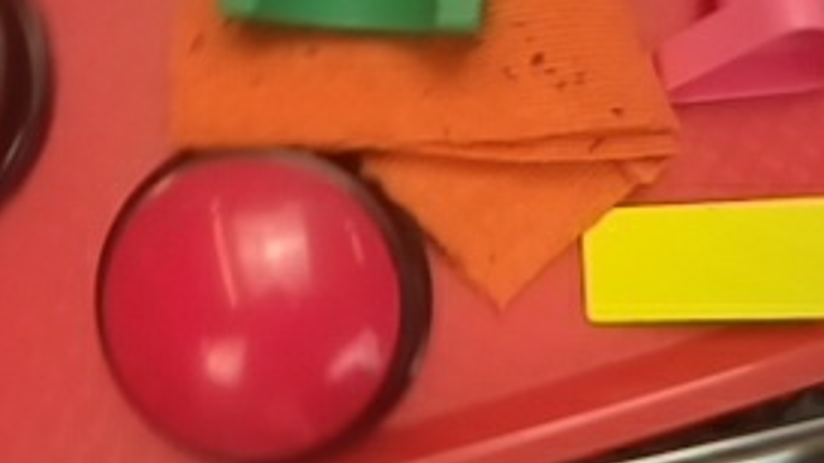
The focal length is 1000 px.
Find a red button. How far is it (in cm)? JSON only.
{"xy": [263, 290], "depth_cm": 23.3}
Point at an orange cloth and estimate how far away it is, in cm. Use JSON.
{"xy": [518, 127], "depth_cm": 24.6}
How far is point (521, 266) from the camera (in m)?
0.262
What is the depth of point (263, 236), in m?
0.235
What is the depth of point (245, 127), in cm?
25.3
